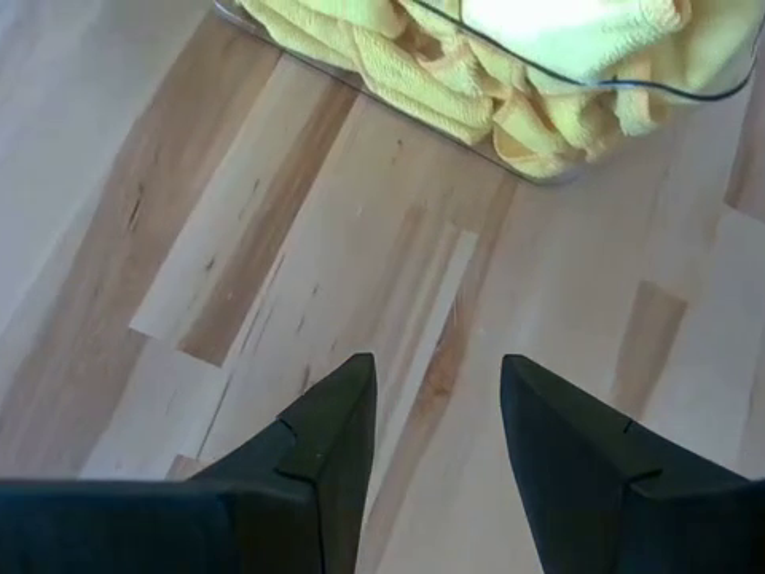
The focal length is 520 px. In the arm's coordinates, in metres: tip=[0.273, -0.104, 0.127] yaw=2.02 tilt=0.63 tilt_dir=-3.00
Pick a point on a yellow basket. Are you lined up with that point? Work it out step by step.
Yellow basket: at (521, 96)
Where the gripper would land if lowered vertically: (357, 406)
Offset right in the image ~ 0.059 m
Offset up in the image ~ 0.127 m
Image right, in the arm's axes = (cos(yaw), sin(yaw)) = (cos(2.02), sin(2.02)) = (-0.434, 0.901)
Image up, in the arm's axes = (-sin(yaw), cos(yaw)) = (-0.901, -0.434)
Move = offset right * image right + offset up * image up = 0.059 * (-0.434, 0.901) + 0.127 * (-0.901, -0.434) = (-0.140, -0.002) m
Target = tip + move = (0.273, -0.104) + (-0.140, -0.002) = (0.133, -0.106) m
Length of the move = sqrt((-0.140)**2 + (-0.002)**2) = 0.140 m
Lined up (within 0.02 m)? 0.140 >= 0.02, so no
